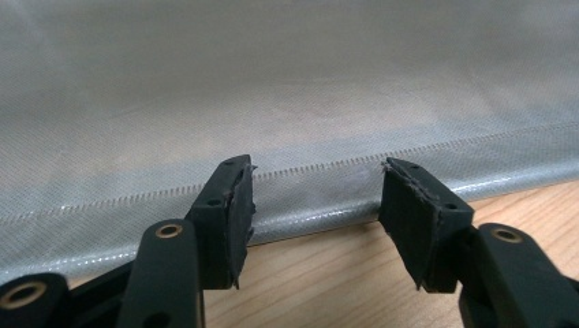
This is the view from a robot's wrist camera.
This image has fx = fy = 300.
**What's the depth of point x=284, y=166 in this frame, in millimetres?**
120

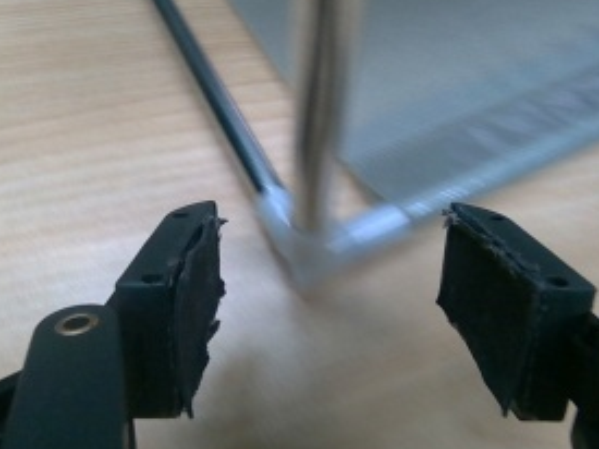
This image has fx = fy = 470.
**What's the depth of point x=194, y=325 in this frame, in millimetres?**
79

